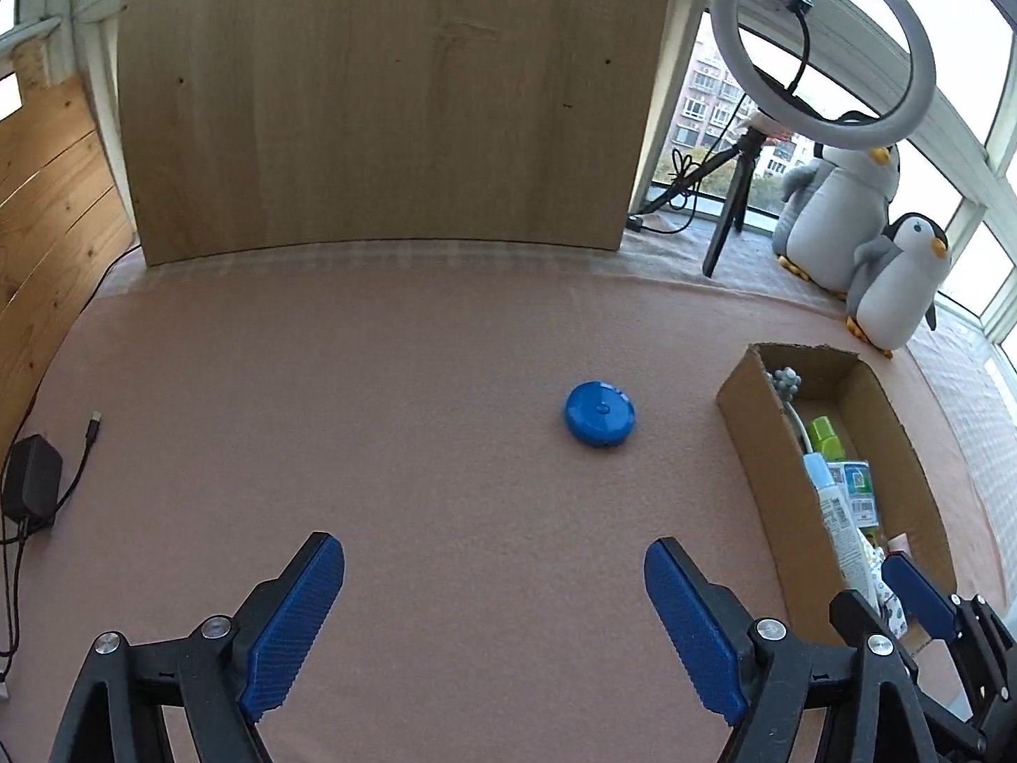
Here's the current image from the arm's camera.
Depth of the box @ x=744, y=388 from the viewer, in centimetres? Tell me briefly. From the lens, the box @ x=744, y=388 is about 28.7 cm away.
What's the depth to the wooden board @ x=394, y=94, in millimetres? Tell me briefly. Seen from the camera, the wooden board @ x=394, y=94 lies at a depth of 302 mm.
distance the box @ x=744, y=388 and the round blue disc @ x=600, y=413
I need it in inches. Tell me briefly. Between the box @ x=744, y=388 and the round blue disc @ x=600, y=413, the distance is 4.7 in.
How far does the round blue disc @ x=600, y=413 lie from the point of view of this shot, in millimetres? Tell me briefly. The camera sees the round blue disc @ x=600, y=413 at a depth of 291 mm.
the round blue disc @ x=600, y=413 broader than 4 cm Yes.
